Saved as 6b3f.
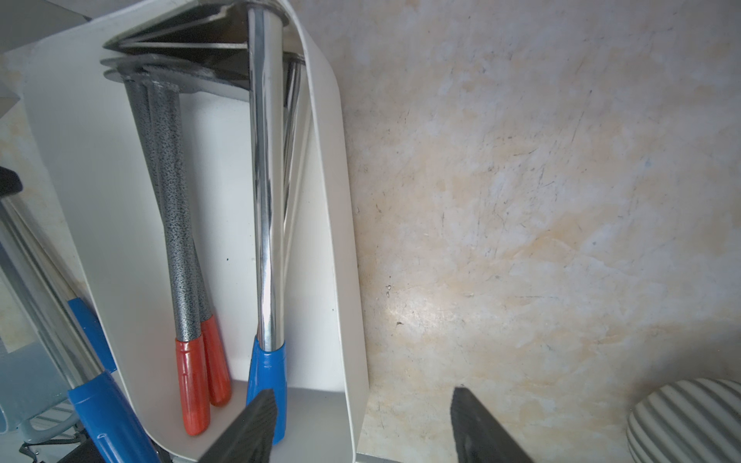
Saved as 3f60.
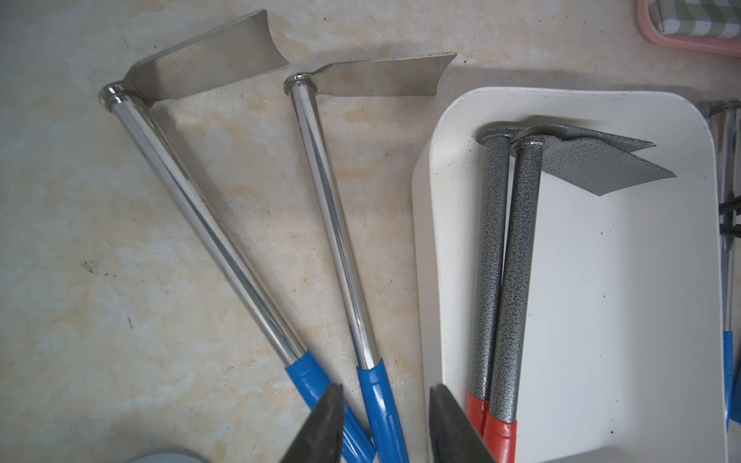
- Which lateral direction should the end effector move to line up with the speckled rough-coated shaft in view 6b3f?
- Left
